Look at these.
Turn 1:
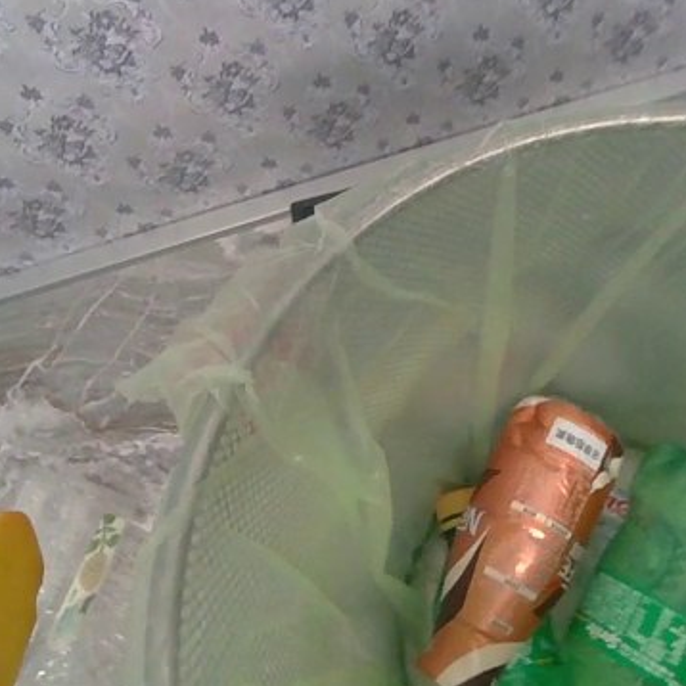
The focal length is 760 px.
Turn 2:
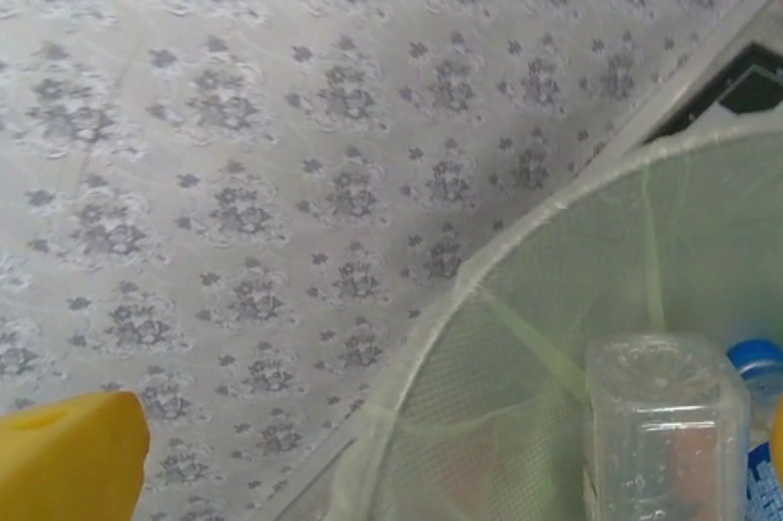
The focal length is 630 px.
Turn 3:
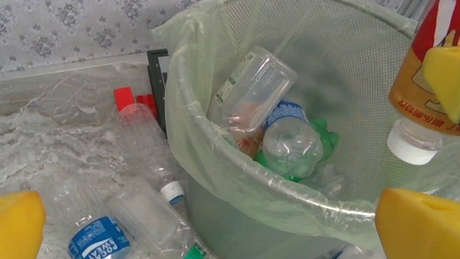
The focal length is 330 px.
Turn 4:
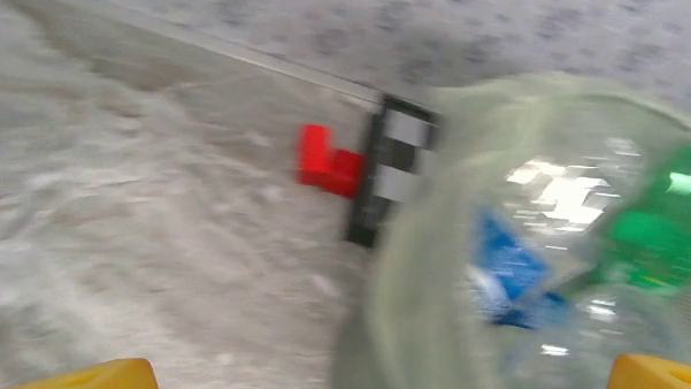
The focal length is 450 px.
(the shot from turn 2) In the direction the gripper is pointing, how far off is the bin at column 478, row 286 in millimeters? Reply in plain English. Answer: Around 123 millimetres to go.
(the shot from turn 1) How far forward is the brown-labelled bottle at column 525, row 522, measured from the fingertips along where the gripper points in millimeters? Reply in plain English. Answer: 186 millimetres along the approach axis.
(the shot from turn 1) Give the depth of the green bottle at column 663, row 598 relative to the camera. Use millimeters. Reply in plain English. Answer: Roughly 311 millimetres from the viewpoint.
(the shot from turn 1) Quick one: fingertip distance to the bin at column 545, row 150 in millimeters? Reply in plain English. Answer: The gap is 157 millimetres.
